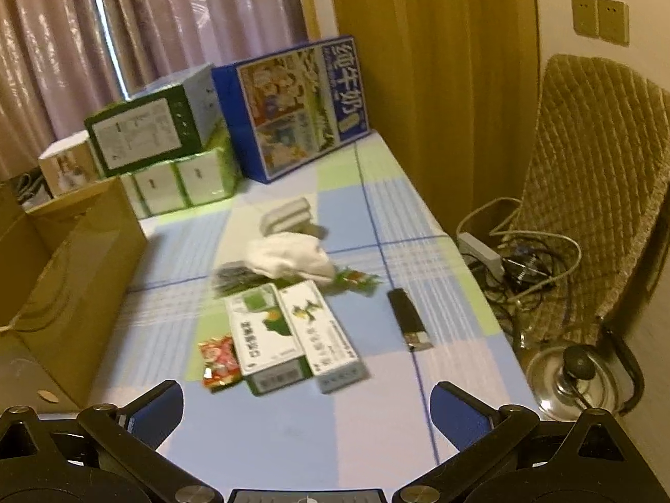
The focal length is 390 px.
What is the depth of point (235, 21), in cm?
128.0
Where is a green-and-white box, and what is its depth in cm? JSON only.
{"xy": [269, 353], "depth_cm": 33.6}
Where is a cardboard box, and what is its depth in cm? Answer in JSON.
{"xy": [30, 322], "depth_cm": 29.7}
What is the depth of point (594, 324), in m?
0.62
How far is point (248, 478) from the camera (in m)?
0.28
